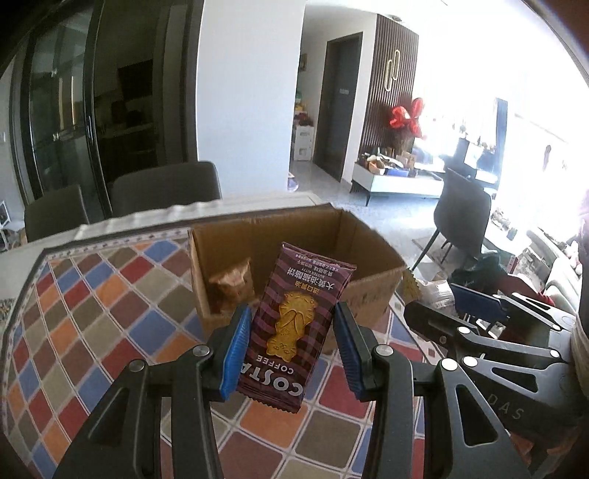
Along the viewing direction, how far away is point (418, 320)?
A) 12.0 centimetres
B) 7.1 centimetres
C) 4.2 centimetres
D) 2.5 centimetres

A

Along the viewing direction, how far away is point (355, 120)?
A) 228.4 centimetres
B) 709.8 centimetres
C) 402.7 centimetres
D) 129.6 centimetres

A

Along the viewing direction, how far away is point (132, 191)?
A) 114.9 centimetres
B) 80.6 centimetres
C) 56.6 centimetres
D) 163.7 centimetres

C

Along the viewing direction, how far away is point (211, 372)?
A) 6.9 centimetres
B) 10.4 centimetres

A

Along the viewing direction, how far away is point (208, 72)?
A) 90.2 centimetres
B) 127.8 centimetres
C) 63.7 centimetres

A

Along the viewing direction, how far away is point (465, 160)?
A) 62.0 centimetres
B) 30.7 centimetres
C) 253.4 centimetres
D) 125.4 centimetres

C

